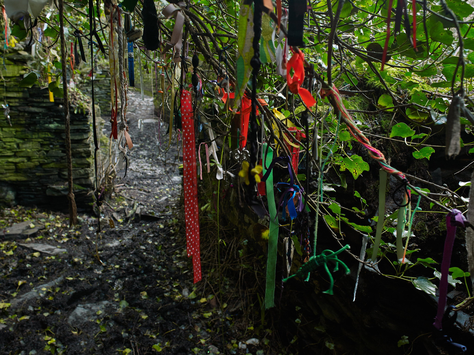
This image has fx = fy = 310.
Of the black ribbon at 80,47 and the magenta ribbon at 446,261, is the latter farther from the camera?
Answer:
nope
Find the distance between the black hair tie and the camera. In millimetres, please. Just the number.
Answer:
643
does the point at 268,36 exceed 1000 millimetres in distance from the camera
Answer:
nope
